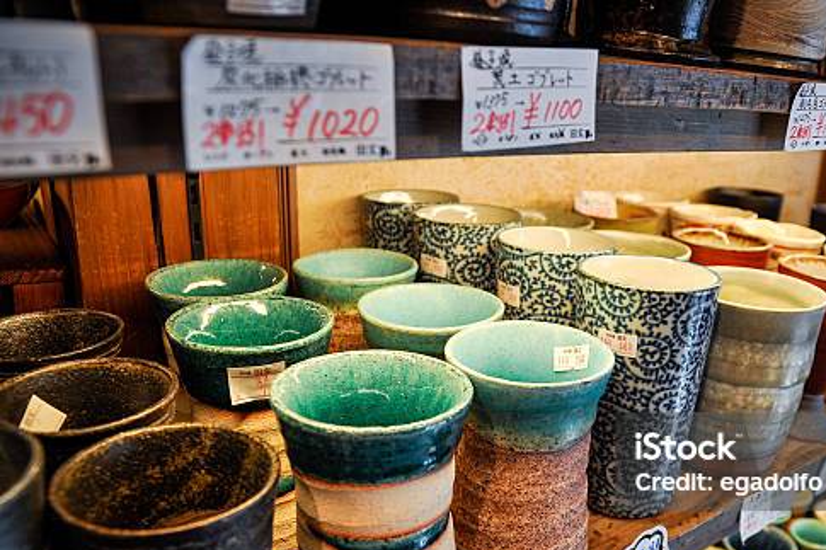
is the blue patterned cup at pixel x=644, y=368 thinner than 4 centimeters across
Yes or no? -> No
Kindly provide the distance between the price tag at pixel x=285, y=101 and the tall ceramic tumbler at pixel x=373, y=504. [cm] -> 17.2 centimeters
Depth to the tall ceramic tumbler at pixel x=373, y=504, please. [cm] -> 43.3 centimeters
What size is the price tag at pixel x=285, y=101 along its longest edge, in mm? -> 78 millimeters
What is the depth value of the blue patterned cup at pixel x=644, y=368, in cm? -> 54.8 centimeters
